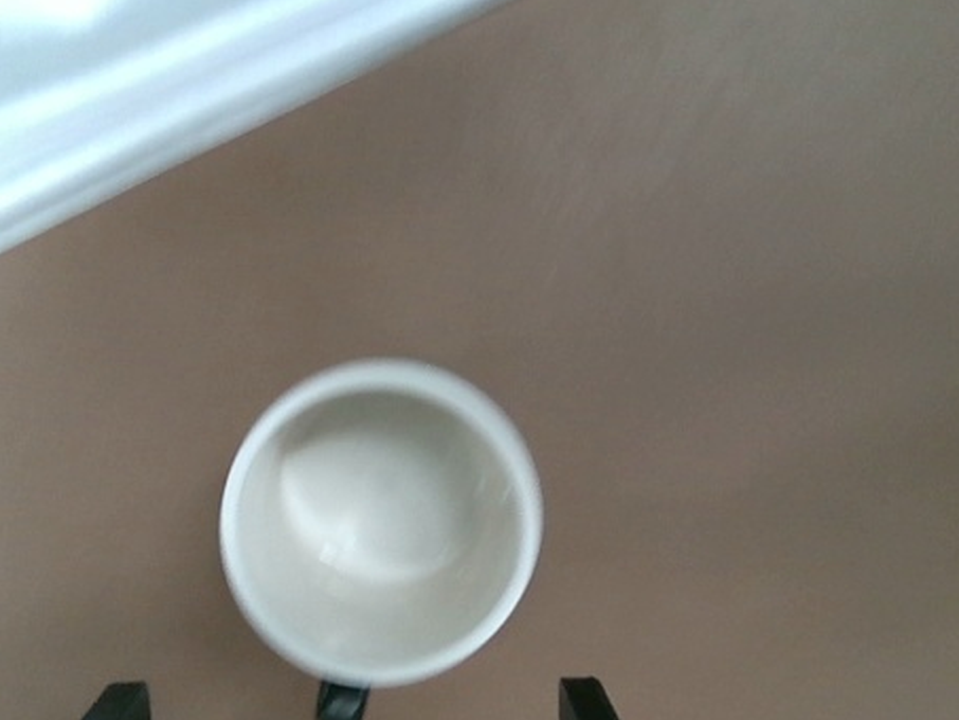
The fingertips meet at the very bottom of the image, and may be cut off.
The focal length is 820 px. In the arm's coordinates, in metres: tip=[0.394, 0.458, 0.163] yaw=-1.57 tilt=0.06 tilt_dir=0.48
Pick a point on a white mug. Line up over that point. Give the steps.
White mug: at (382, 524)
Where the gripper would land: (388, 536)
Error right in the image ≈ -0.003 m
Error up in the image ≈ 0.005 m
Image right, in the arm's axes = (cos(yaw), sin(yaw)) = (cos(-1.57), sin(-1.57)) = (0.001, -1.000)
Image up, in the arm's axes = (-sin(yaw), cos(yaw)) = (1.000, 0.001)
Move = error right · image right + error up · image up = -0.003 · (0.001, -1.000) + 0.005 · (1.000, 0.001) = (0.005, 0.003) m
Target = tip + move = (0.394, 0.458) + (0.005, 0.003) = (0.399, 0.461) m
Length of the move = √(0.005² + 0.003²) = 0.006 m
Lined up before the move (within 0.02 m)? 0.006 < 0.02, so yes
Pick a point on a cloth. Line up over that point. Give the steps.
Cloth: at (45, 60)
Where the gripper would land: (388, 536)
Error right in the image ≈ -0.127 m
Error up in the image ≈ 0.182 m
Image right, in the arm's axes = (cos(yaw), sin(yaw)) = (cos(-1.57), sin(-1.57)) = (0.001, -1.000)
Image up, in the arm's axes = (-sin(yaw), cos(yaw)) = (1.000, 0.001)
Move = error right · image right + error up · image up = -0.127 · (0.001, -1.000) + 0.182 · (1.000, 0.001) = (0.182, 0.127) m
Target = tip + move = (0.394, 0.458) + (0.182, 0.127) = (0.576, 0.585) m
Length of the move = √(0.182² + 0.127²) = 0.222 m
Lined up before the move (within 0.02 m)? 0.222 ≥ 0.02, so no
